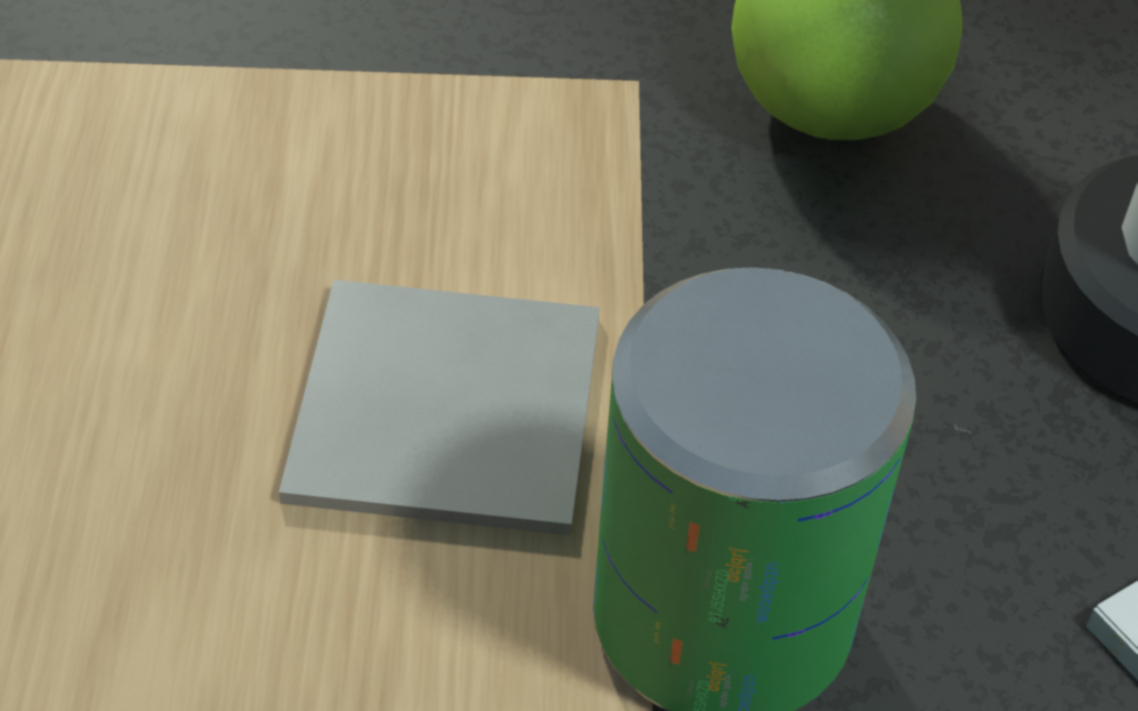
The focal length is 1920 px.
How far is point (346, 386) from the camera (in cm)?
59.2
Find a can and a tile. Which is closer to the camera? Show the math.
Can: pixel (745, 488), depth ≈ 44.4 cm
Tile: pixel (444, 408), depth ≈ 58.7 cm
Comparison: 44.4 < 58.7
Closer: can
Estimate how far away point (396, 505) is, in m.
0.563
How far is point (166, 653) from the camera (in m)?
0.534
